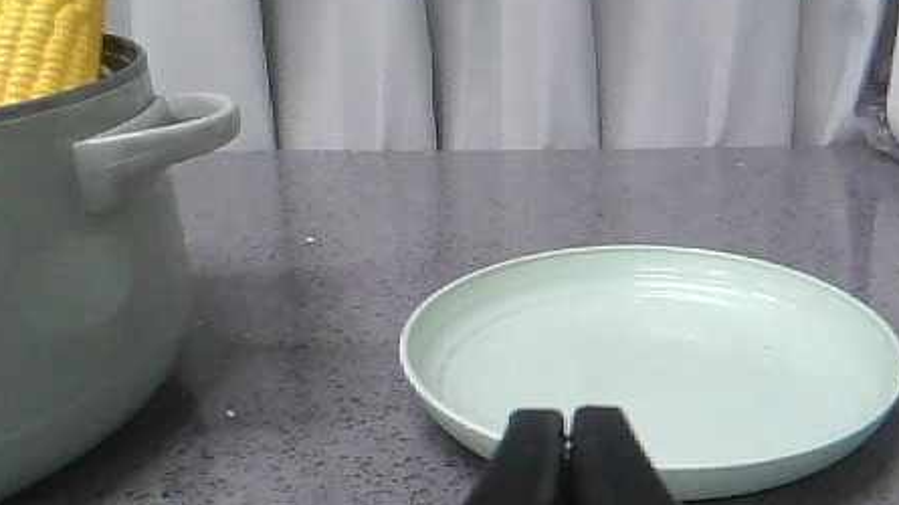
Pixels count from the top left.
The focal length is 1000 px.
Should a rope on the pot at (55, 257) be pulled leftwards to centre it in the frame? no
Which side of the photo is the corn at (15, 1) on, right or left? left
